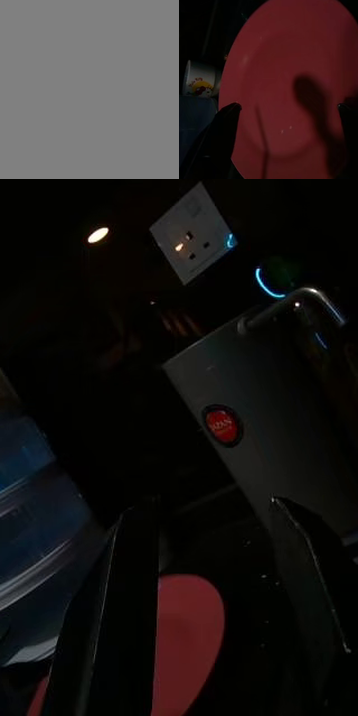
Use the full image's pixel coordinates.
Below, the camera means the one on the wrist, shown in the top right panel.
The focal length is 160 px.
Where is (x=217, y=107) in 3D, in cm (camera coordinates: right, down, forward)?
(-10.1, 3.7, 33.2)

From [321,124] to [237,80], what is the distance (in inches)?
5.68

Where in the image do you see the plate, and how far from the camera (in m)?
(300, 74), 0.157 m

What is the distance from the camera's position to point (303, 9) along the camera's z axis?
0.471 feet

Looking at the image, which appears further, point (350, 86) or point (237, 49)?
point (237, 49)

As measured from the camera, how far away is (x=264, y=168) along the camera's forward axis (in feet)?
0.552

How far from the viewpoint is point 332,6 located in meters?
0.112

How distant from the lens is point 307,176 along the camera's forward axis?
0.119 m

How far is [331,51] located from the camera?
0.415 ft

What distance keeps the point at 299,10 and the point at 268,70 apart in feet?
0.255

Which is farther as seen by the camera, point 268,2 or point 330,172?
point 268,2

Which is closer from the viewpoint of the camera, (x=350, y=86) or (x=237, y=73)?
(x=350, y=86)

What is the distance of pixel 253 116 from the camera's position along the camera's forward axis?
0.687ft

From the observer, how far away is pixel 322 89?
0.132 metres

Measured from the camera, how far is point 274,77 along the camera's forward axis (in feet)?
0.625

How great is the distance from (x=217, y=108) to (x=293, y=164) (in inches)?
9.24

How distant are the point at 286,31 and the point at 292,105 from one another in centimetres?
8.0

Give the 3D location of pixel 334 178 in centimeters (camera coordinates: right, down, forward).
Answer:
(4.1, 5.6, 10.0)
